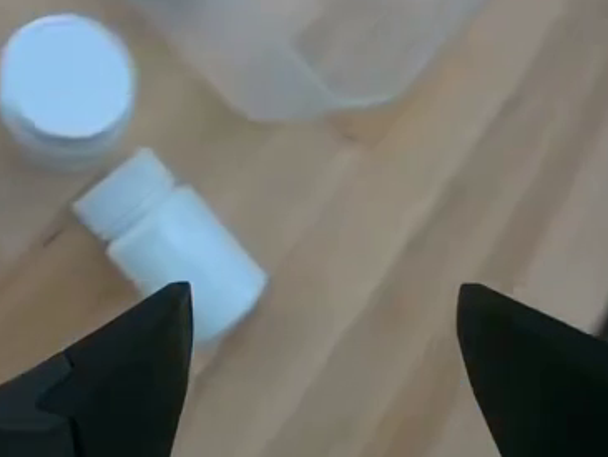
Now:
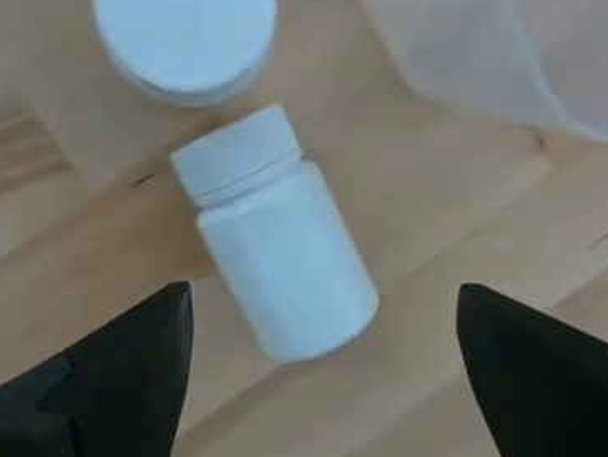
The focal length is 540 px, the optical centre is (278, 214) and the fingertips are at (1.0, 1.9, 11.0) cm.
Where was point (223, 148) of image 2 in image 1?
[115, 187]
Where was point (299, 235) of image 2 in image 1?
[192, 234]
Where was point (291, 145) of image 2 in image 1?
[165, 174]
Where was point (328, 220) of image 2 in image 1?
[209, 219]
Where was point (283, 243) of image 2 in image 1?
[182, 245]
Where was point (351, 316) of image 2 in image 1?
[246, 293]
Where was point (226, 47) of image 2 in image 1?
[106, 99]
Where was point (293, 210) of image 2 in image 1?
[182, 220]
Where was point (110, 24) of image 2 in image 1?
[20, 99]
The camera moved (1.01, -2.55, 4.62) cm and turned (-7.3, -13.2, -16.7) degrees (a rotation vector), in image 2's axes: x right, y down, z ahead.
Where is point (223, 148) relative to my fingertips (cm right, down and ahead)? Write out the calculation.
Same point in image 1: (115, 187)
Lens distortion: small
Corrected for the turn = (115, 187) rotated by (7.3, 13.2, 16.7) degrees = (265, 93)
Parallax in y = 93 - 148 = -55 px
Pixels from centre = 93 - 214 = -121 px
Depth = (focal length * move down - pixels from centre * move ahead) / parallax = (540 * (-2.55) - (-121) * 4.62) / (-55) = (-1377 - (-559.02)) / (-55) = -817.98 / (-55) = 14.9 cm
Right of the camera = (x - centre x) * depth / focal length = (223 - 278) * 14.9 / 540 = -1.5 cm
Down from the camera = (y - centre y) * depth / focal length = (148 - 214) * 14.9 / 540 = -1.8 cm
From the fingertips = (right, down, depth) - fingertips = (-1.5, -1.8, 14.9) - (1.0, 1.9, 11.0) = (-2.5, -3.7, 3.9) cm
Between the fingers? no
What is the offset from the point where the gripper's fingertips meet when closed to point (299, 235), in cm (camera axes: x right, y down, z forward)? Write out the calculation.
Same point in image 1: (192, 234)
Lens distortion: small
Corrected for the turn = (192, 234) rotated by (7.3, 13.2, 16.7) degrees = (323, 158)
Parallax in y = 158 - 235 = -77 px
Pixels from centre = 158 - 214 = -56 px
Depth = (focal length * move down - pixels from centre * move ahead) / parallax = (540 * (-2.55) - (-56) * 4.62) / (-77) = (-1377 - (-258.72)) / (-77) = -1118.28 / (-77) = 14.5 cm
Right of the camera = (x - centre x) * depth / focal length = (299 - 278) * 14.5 / 540 = 0.6 cm
Down from the camera = (y - centre y) * depth / focal length = (235 - 214) * 14.5 / 540 = 0.6 cm
From the fingertips = (right, down, depth) - fingertips = (0.6, 0.6, 14.5) - (1.0, 1.9, 11.0) = (-0.4, -1.3, 3.5) cm
Between the fingers? no
